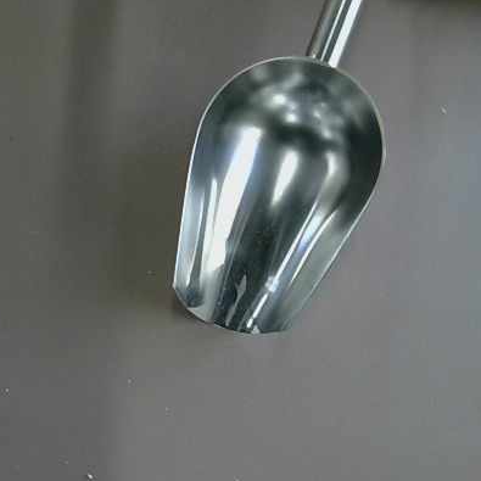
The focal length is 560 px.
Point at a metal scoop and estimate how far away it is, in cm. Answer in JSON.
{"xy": [287, 155], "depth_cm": 31.1}
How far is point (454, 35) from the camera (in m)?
0.338
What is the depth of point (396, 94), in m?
0.336
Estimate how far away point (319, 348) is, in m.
0.331
